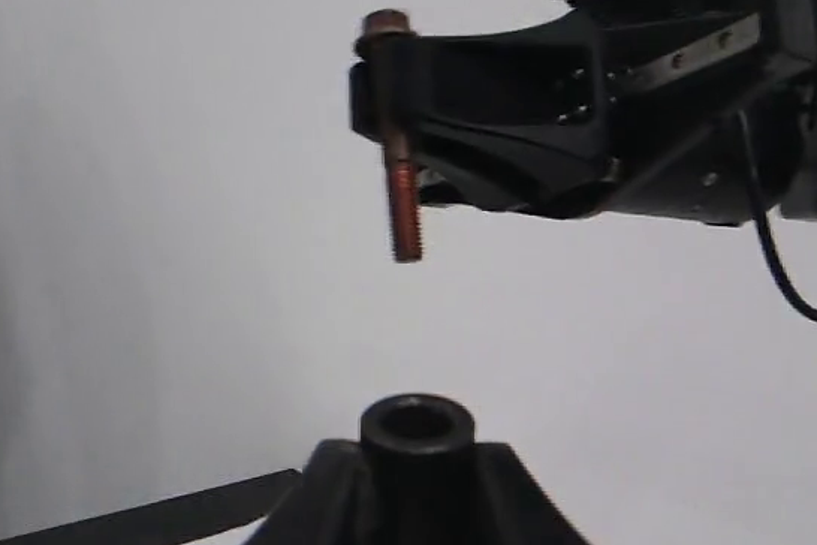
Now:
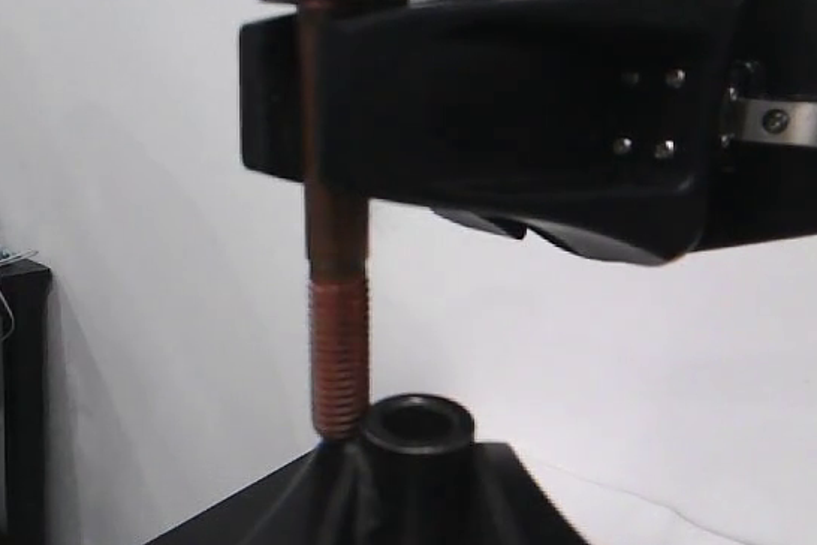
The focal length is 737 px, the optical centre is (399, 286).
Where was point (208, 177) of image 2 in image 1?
[164, 202]
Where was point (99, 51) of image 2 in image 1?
[87, 64]
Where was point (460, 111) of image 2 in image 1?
moved
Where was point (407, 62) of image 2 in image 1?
moved
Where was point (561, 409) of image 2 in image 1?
hidden
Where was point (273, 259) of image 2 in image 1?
[208, 294]
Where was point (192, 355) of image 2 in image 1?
[99, 379]
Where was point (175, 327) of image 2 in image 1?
[90, 347]
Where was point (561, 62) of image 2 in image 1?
moved
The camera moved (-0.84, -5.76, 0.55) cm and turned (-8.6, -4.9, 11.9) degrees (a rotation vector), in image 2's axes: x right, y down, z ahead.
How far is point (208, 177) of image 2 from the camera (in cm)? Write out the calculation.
In image 1: (164, 202)
Lens distortion: small
Corrected for the turn = (164, 202) rotated by (8.6, 4.9, -11.9) degrees = (203, 136)
Shift in y = 136 - 177 = -41 px
Pixels from centre = 136 - 286 = -150 px
Depth = (focal length * move down - pixels from centre * move ahead) / shift = (737 * (-5.76) - (-150) * 0.55) / (-41) = (-4245.12 - (-82.5)) / (-41) = -4162.62 / (-41) = 101.5 cm
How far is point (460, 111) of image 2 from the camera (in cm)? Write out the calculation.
In image 1: it moved, so can't triangulate
Estimated depth: about 10.5 cm
